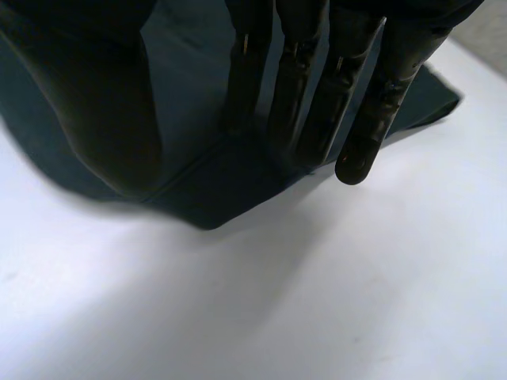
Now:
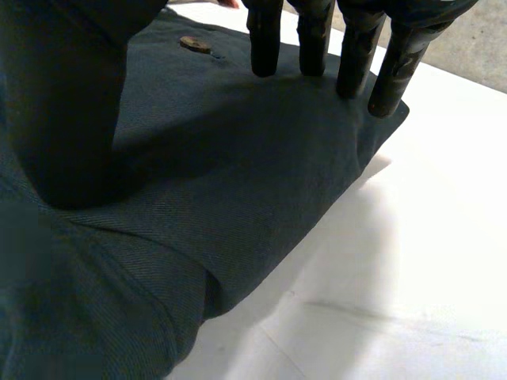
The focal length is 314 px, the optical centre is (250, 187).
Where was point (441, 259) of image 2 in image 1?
[390, 171]
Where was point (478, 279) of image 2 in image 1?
[407, 184]
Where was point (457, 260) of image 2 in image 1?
[399, 173]
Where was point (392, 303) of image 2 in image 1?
[358, 187]
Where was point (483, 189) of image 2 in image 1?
[429, 137]
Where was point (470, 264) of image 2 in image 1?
[405, 177]
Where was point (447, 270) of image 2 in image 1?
[392, 177]
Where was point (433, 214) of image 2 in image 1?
[393, 146]
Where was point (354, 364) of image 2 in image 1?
[335, 209]
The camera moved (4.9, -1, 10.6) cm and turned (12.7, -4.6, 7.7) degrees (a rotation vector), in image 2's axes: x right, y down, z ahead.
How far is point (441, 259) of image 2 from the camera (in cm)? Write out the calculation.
In image 1: (390, 171)
Lens distortion: small
Without the rotation = (390, 171) rotated by (-12.7, 4.6, -7.7) degrees = (424, 220)
Shift in y = 220 − 259 = -39 px
Pixels from centre = 220 − 187 = 33 px
Depth = (focal length × move down − pixels from centre × move ahead) ÷ shift = (314 × (-1) − 33 × 10.6) ÷ (-39) = (-314 − 349.8) ÷ (-39) = -663.8 ÷ (-39) = 17.0 cm
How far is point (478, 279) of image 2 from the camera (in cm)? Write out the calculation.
In image 1: (407, 184)
Lens distortion: small
Without the rotation = (407, 184) rotated by (-12.7, 4.6, -7.7) degrees = (446, 232)
Shift in y = 232 − 279 = -47 px
Pixels from centre = 232 − 187 = 45 px
Depth = (focal length × move down − pixels from centre × move ahead) ÷ shift = (314 × (-1) − 45 × 10.6) ÷ (-47) = (-314 − 477) ÷ (-47) = -791 ÷ (-47) = 16.8 cm
